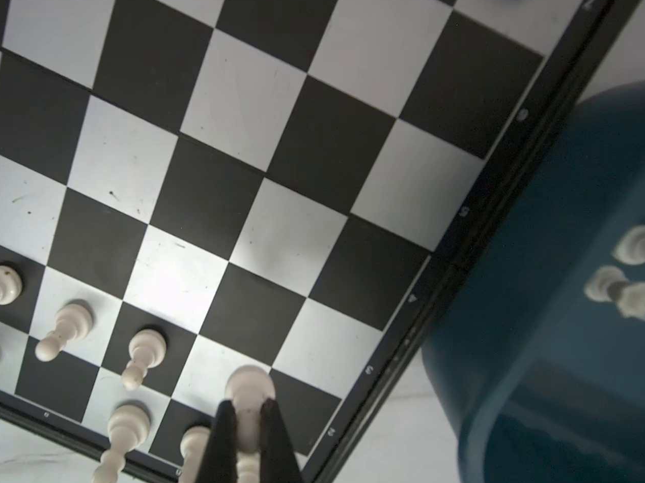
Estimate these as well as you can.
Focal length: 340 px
What's the distance between the point at (142, 101) and the blue tray at (615, 385)?
About 0.243 m

What's the distance between the point at (526, 58) and the point at (269, 68)?
About 0.086 m

What's the distance between the point at (178, 70) and the point at (208, 129)?
About 0.022 m

What's the distance between the point at (492, 219) and the point at (438, 82)?
About 0.052 m

Can you tell how far the blue tray at (615, 385) is from the camera?
About 0.200 m

